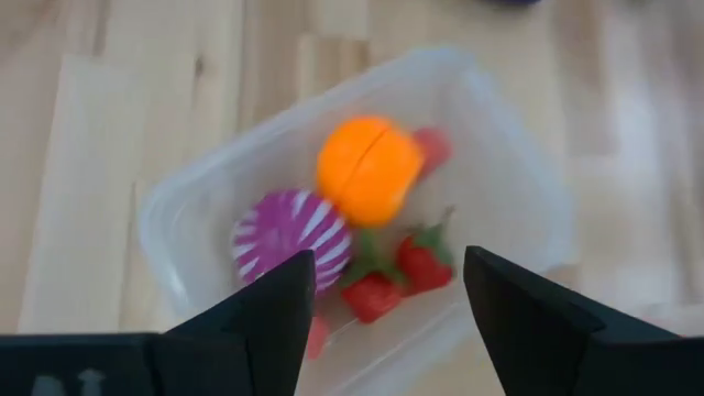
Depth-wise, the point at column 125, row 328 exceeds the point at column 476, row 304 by 8.2 cm.
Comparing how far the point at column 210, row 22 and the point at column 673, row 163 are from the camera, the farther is the point at column 673, row 163.
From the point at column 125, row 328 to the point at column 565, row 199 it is 26.8 cm.
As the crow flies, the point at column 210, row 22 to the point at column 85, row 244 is 14.6 cm.
